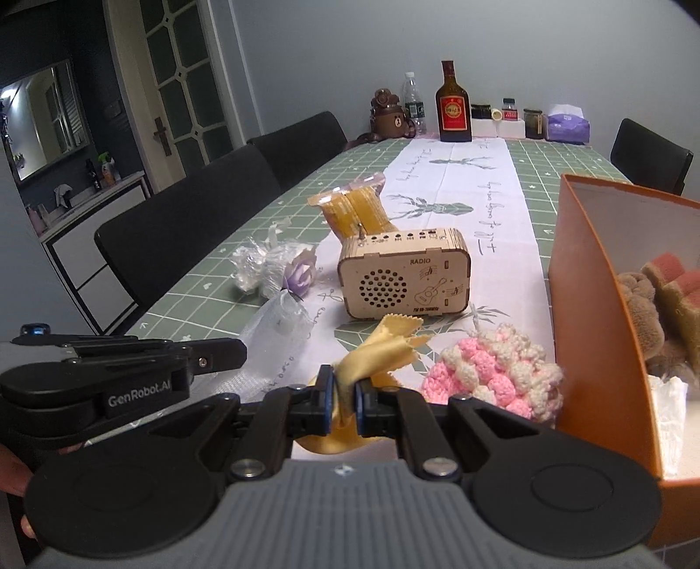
(1) Which is farther from the spot the photo was taken from, the surface at x=508, y=242 or the wooden radio located at x=405, y=278?
Solution: the surface at x=508, y=242
(2) Let me know the depth of the surface at x=151, y=151.
Solution: 61.2 inches
(3) Can you tell me which is farther away, the orange box located at x=586, y=315 or the surface at x=72, y=233?
Solution: the surface at x=72, y=233
(4) Find the real distance, not the image one, between the orange box located at x=586, y=315 and the surface at x=381, y=354.
Solution: 5.6 inches
(5) What is the distance between the camera and the yellow cloth located at x=385, y=350?
Solution: 5.0 inches
(6) need distance the yellow cloth located at x=385, y=350 to the wooden radio located at x=405, y=278
Solution: 6.3 inches
